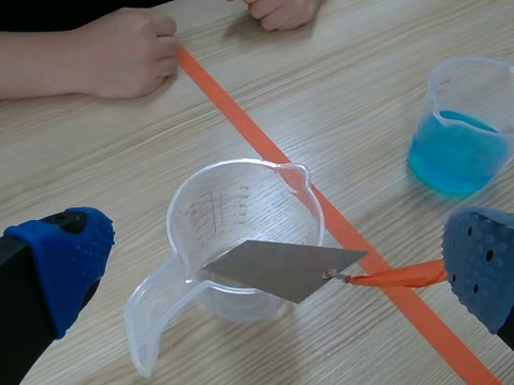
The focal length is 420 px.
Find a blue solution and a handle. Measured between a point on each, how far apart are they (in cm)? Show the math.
Blue solution: pixel (456, 158), depth ≈ 32.6 cm
Handle: pixel (164, 294), depth ≈ 22.9 cm
Gap across the image ≈ 22.6 cm
Depth gap = 32.6 - 22.9 = 9.7 cm
Distance = √(gap across the image² + depth gap²) = √(22.6² + 9.7²) = 24.6 cm
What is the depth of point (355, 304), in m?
0.31
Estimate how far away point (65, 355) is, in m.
0.29
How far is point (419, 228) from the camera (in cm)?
34.9
